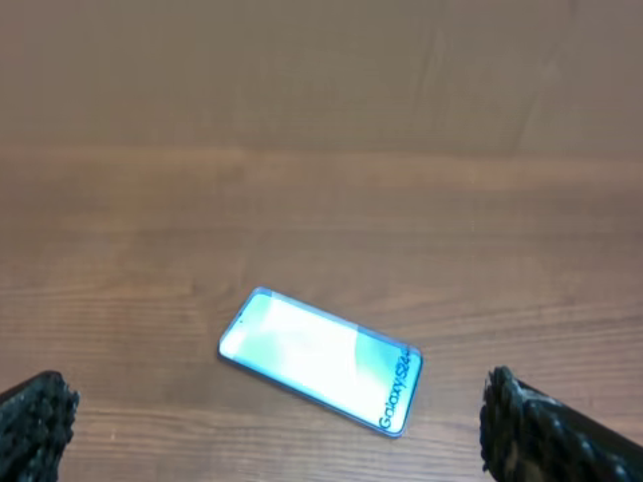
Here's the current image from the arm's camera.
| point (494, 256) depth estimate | 46.9 centimetres |
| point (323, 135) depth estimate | 59.2 centimetres |
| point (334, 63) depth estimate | 52.9 centimetres |
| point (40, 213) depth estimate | 47.2 centimetres |
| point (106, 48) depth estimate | 50.2 centimetres |
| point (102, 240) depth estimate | 44.6 centimetres |
